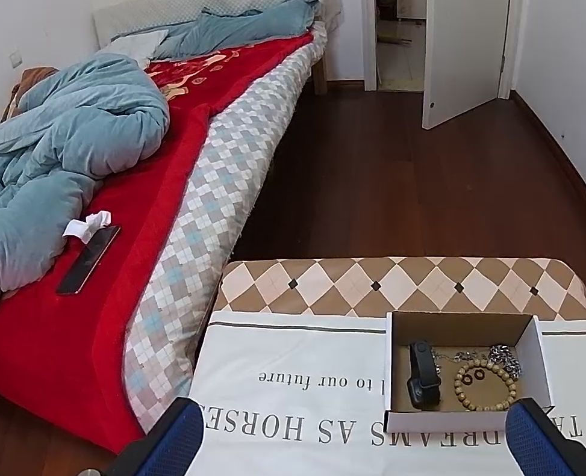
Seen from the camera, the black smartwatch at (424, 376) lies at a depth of 354 mm.
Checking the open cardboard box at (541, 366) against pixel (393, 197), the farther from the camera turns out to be pixel (393, 197).
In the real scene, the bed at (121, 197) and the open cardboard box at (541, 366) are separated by 788 mm, point to point.
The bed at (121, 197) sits 727 mm from the camera.
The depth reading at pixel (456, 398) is 370 mm.
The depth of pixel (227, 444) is 379 mm.
